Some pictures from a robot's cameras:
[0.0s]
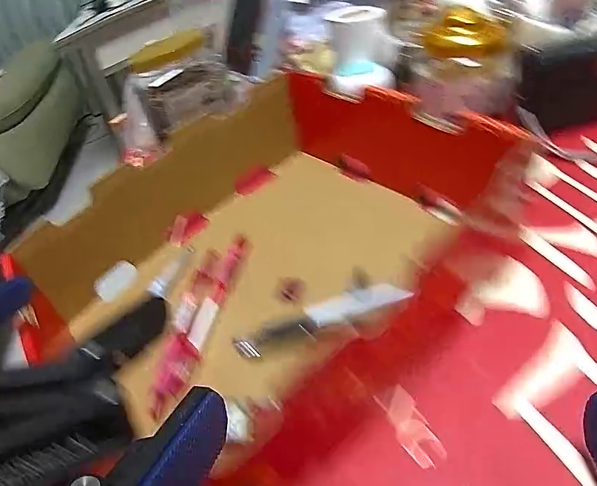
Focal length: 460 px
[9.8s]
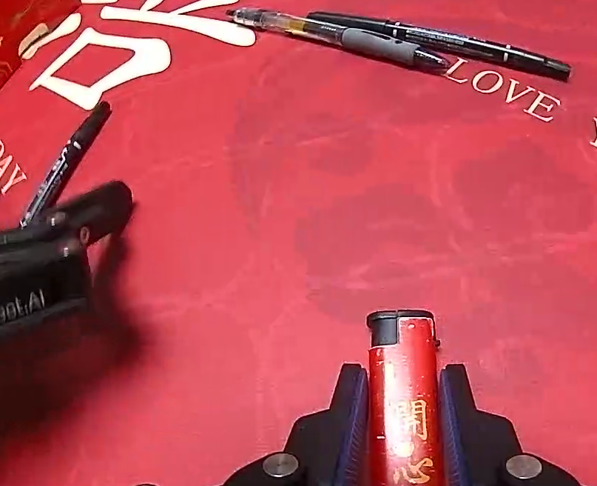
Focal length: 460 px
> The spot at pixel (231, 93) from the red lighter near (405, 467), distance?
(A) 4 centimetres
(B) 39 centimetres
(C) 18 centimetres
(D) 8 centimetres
C
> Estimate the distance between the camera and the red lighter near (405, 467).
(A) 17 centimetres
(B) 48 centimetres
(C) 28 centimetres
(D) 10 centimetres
D
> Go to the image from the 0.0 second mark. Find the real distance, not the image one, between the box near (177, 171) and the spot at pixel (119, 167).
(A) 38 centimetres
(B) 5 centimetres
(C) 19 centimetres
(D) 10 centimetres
B
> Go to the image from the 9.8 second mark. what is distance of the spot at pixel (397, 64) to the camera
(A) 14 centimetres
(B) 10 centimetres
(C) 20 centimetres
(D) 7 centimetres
C
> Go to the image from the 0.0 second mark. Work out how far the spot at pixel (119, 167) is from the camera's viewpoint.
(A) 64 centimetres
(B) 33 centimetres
B
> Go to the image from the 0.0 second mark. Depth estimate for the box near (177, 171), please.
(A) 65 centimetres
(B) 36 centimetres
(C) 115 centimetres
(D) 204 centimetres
B
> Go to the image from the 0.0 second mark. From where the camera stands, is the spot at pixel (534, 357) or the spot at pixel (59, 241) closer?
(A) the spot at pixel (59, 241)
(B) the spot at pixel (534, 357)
B
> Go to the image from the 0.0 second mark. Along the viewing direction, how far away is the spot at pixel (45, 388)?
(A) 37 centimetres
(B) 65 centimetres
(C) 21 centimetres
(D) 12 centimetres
D
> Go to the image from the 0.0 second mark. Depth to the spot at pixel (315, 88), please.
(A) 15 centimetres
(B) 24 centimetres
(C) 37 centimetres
C
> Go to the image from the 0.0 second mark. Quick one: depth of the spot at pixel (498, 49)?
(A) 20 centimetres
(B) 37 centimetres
B
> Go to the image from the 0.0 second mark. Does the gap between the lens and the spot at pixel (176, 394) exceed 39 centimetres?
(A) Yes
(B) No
B
